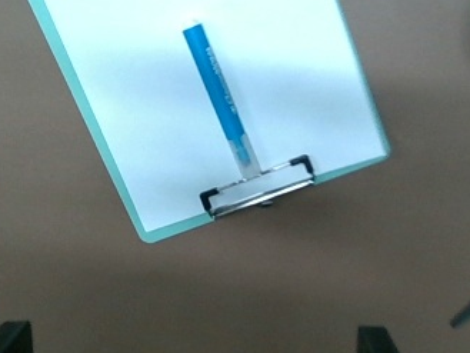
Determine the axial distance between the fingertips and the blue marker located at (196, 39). 272 mm
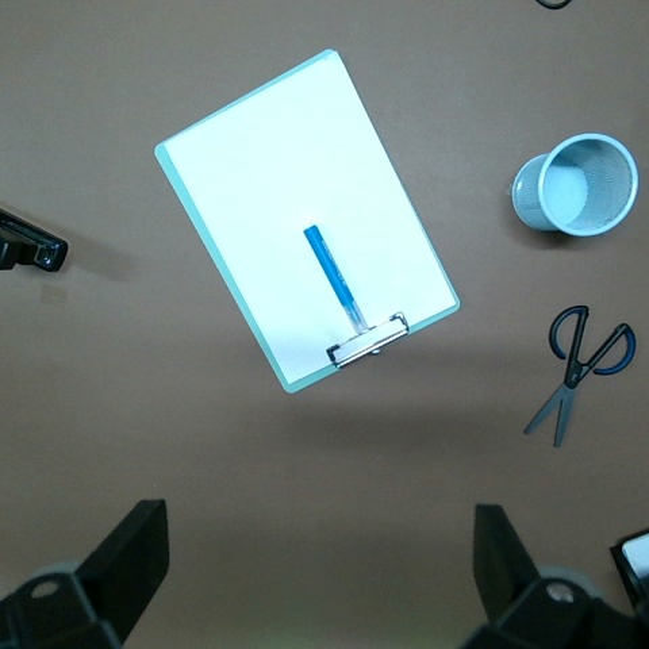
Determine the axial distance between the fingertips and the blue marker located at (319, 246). 416 mm
